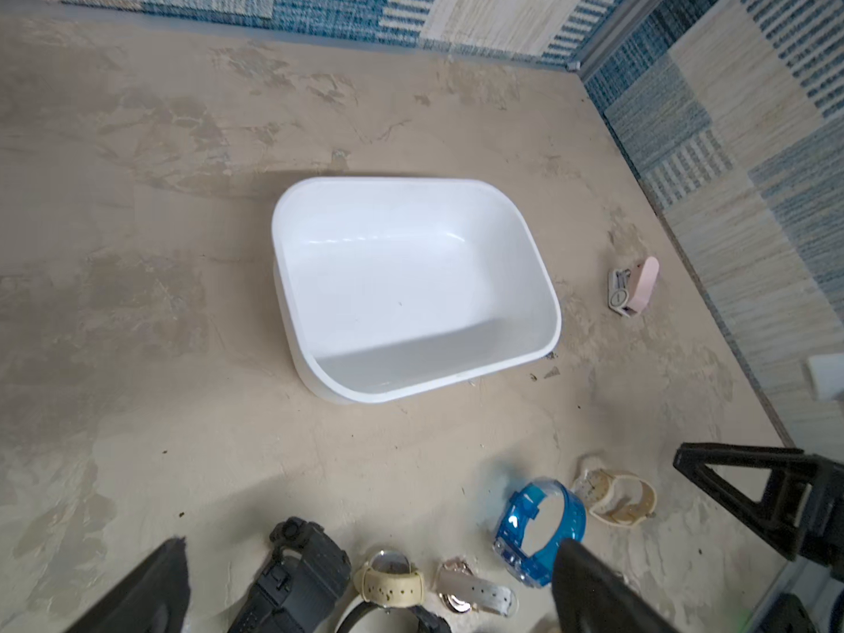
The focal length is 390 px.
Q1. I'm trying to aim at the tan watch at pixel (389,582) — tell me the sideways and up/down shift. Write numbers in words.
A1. right one centimetre, then down fourteen centimetres

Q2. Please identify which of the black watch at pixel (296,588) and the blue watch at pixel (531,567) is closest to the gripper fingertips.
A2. the black watch

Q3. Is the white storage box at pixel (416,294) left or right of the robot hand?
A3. right

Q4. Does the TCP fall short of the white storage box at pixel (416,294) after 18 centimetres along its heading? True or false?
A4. true

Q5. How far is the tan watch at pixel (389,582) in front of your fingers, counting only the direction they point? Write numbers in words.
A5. eight centimetres

